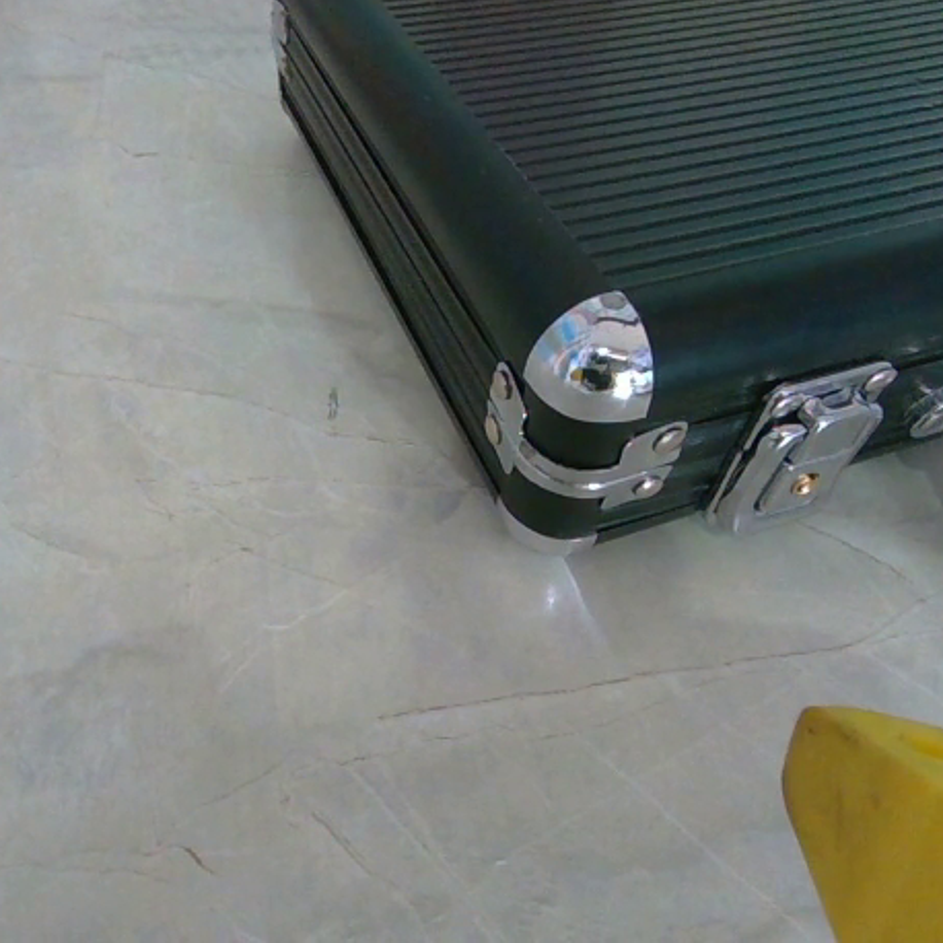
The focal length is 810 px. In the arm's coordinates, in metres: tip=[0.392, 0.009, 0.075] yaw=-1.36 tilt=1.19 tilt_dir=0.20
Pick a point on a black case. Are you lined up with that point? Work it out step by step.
Black case: at (672, 202)
Where the gripper would land if lowered straight down: (366, 889)
Offset right in the image ≈ 0.055 m
Offset up in the image ≈ 0.098 m
Image right, in the arm's axes = (cos(yaw), sin(yaw)) = (cos(-1.36), sin(-1.36)) = (0.209, -0.978)
Image up, in the arm's axes = (-sin(yaw), cos(yaw)) = (0.978, 0.209)
Move = offset right × image right + offset up × image up = 0.055 × (0.209, -0.978) + 0.098 × (0.978, 0.209) = (0.107, -0.033) m
Target = tip + move = (0.392, 0.009) + (0.107, -0.033) = (0.499, -0.024) m
Length of the move = √(0.107² + (-0.033)²) = 0.112 m
Lined up (within 0.02 m)? 0.112 ≥ 0.02, so no
